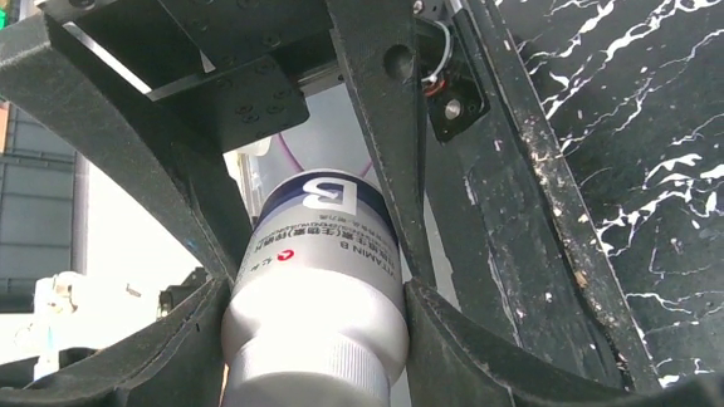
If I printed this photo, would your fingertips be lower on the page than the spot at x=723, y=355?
No.
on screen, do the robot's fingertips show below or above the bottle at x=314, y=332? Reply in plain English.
The robot's fingertips appear above the bottle at x=314, y=332 in the photo.
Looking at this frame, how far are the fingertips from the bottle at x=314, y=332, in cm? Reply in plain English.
The distance from the fingertips to the bottle at x=314, y=332 is 3.9 centimeters.
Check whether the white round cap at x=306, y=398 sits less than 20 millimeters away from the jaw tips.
no
